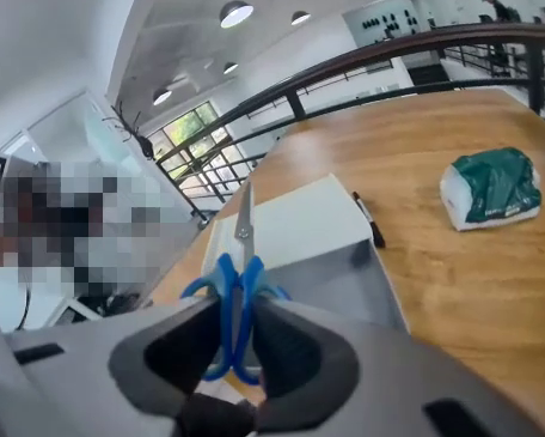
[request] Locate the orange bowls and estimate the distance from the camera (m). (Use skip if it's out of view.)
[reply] skip
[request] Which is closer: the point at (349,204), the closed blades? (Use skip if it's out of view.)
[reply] closed blades
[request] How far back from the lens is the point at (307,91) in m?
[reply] 5.272
